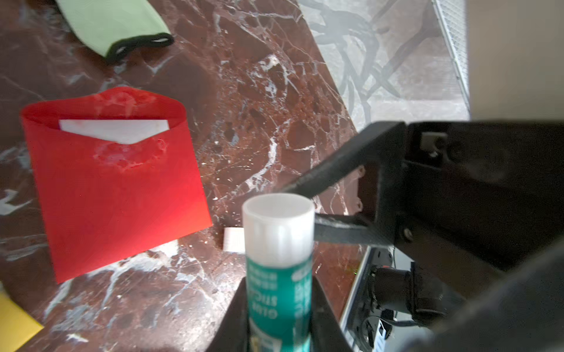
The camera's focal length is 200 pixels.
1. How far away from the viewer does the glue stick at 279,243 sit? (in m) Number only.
0.055
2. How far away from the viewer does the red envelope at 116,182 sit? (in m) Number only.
0.161
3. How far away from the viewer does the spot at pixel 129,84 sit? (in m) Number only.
0.186
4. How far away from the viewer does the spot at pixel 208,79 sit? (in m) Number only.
0.244
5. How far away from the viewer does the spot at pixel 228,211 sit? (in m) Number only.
0.225
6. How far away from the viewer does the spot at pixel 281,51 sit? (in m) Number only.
0.357
